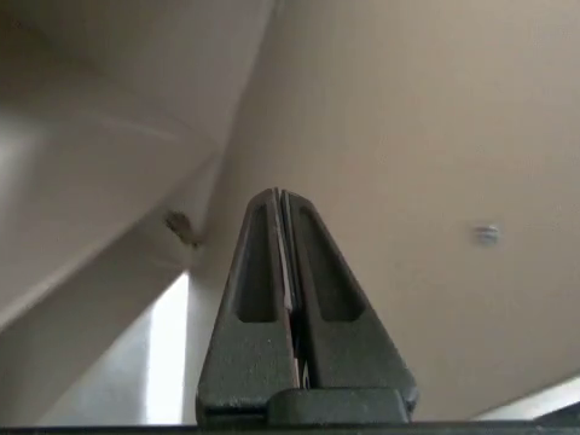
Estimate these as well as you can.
<question>How far apart, point to point, are the spot at [285, 61] and the spot at [46, 92], in centimetres?</question>
<answer>28.6 cm</answer>
<question>Which is farther from the spot the photo was taken from, the spot at [228, 201] or the spot at [46, 92]?</question>
<answer>the spot at [228, 201]</answer>
<question>How far into the scene is the spot at [277, 90], counting from the camera, in centimetres?</question>
<answer>42.0 cm</answer>
<question>Of the spot at [285, 61] and the spot at [134, 65], which has the smaller depth?</question>
<answer>the spot at [285, 61]</answer>
<question>Tell me the distance between the camera and the spot at [307, 58]. Report lengths in centimetres.</question>
<answer>38.8 cm</answer>
